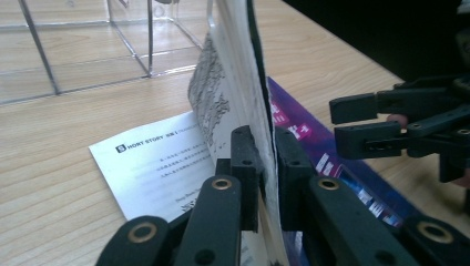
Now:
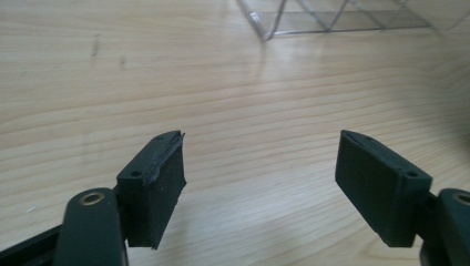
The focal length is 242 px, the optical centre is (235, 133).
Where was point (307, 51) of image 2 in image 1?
[1, 131]
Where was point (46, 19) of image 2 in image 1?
out of view
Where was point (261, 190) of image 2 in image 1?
out of view
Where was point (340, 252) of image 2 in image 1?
out of view
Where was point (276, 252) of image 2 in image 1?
out of view
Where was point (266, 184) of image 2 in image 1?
out of view
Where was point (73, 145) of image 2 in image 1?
out of view
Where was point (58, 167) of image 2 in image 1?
out of view
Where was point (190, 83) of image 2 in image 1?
out of view
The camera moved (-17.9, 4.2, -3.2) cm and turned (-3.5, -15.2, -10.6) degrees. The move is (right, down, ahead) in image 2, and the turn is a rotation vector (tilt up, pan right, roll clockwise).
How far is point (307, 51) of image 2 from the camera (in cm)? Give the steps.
In image 1: (1, 131)
Lens distortion: small
Without the rotation = (1, 131) rotated by (3.5, 15.2, 10.6) degrees = (105, 88)
Shift in x = 105 - 307 = -202 px
Pixels from centre = 105 - 235 = -130 px
Depth = (focal length × move right - pixels from centre × move ahead) / shift = (242 × (-17.9) - (-130) × (-3.2)) / (-202) = (-4331.8 - 416) / (-202) = -4747.8 / (-202) = 23.5 cm
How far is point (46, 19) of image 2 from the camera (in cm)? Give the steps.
In image 1: out of view, so can't triangulate
Depth ≈ 20.5 cm
